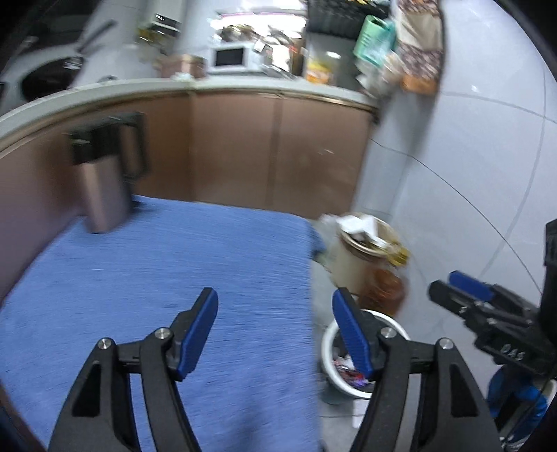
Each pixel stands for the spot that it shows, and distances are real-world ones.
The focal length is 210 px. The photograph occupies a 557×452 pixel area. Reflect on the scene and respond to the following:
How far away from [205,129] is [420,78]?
3.243 feet

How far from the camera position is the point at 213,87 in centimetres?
82.1

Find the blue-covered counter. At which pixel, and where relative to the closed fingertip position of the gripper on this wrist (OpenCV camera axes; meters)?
(157,278), offset (-0.186, 0.036, 0.163)

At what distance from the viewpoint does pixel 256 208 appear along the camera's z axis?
1.19 metres

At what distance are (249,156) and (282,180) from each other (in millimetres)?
210

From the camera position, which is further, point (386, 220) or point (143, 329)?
point (386, 220)

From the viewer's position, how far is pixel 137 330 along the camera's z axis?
0.22m

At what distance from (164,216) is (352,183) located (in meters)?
0.90

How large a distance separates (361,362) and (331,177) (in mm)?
1046

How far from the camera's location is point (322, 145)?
938 mm

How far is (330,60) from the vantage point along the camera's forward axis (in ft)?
3.37

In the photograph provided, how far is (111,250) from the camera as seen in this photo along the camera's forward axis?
32.4 cm

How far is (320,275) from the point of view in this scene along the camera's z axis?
3.174 feet

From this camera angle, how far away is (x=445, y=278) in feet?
1.49

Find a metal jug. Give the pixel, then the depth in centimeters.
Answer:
(104, 184), 32.7 centimeters

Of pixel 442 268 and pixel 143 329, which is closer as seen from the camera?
pixel 143 329

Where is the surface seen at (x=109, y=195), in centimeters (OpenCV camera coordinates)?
(-35.0, -7.9, 34.6)

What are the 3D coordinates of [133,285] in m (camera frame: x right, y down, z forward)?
(-0.222, 0.082, 0.273)

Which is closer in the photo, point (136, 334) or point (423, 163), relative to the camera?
point (136, 334)
